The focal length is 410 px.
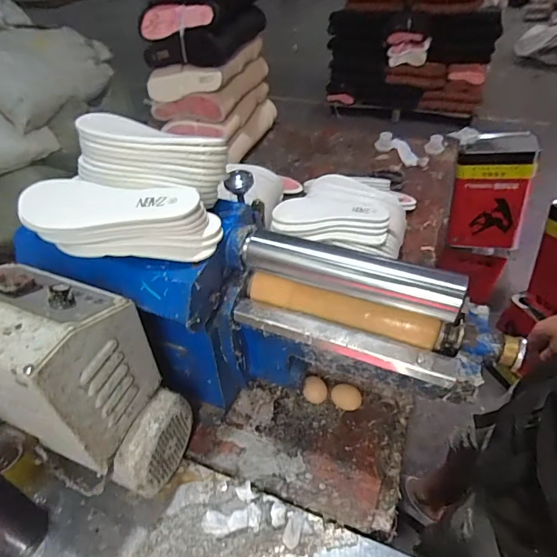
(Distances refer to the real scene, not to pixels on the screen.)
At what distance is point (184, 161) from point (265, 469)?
462mm

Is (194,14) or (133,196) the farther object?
(194,14)

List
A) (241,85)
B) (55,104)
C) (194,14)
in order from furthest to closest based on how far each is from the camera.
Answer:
(55,104), (241,85), (194,14)

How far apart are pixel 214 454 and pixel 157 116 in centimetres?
97.9

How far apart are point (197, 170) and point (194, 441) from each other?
17.00 inches

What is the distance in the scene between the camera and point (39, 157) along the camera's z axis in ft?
6.275

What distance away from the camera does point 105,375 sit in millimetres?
432

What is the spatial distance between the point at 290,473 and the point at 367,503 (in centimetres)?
11.6

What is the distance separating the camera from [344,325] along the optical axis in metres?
0.515

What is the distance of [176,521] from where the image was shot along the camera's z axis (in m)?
0.578

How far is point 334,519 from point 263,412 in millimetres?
194

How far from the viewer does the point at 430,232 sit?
1053 millimetres

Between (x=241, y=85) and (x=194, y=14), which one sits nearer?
(x=194, y=14)

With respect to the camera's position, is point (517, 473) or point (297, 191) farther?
point (297, 191)

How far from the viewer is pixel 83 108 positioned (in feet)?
7.192

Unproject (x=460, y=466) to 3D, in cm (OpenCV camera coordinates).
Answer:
(46.9, 49.0, 108.9)

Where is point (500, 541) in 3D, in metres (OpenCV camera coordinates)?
(0.260, 0.310, 0.494)

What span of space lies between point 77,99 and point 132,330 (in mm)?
2163

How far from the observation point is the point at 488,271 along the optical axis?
1.794 meters

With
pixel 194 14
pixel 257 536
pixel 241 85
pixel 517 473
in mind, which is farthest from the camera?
pixel 241 85

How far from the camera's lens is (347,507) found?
1.905ft

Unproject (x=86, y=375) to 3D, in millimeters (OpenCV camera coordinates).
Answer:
(-196, 99, 401)

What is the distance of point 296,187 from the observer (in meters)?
1.201
